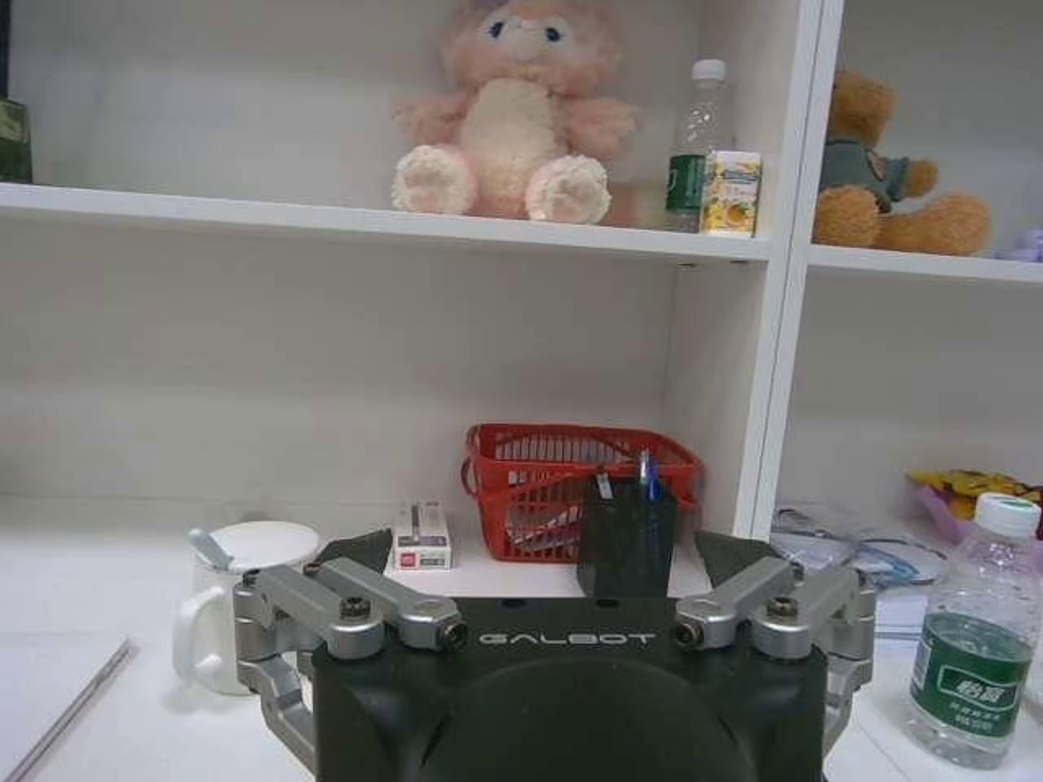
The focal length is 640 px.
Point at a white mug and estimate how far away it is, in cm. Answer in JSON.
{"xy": [255, 544], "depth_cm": 45.5}
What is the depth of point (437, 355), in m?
0.795
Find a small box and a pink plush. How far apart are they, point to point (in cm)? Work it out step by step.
Small box: at (729, 186), depth ~ 58.4 cm
Pink plush: at (515, 145), depth ~ 62.1 cm
Difference across the image ~ 20.3 cm
Depth difference = 62.1 - 58.4 = 3.7 cm
Distance = sqrt(difference across the image**2 + depth difference**2) = sqrt(20.3**2 + 3.7**2) = 20.6 cm
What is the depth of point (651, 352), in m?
0.821
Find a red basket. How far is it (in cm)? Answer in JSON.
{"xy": [530, 468], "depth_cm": 63.5}
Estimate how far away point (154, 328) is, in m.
0.756
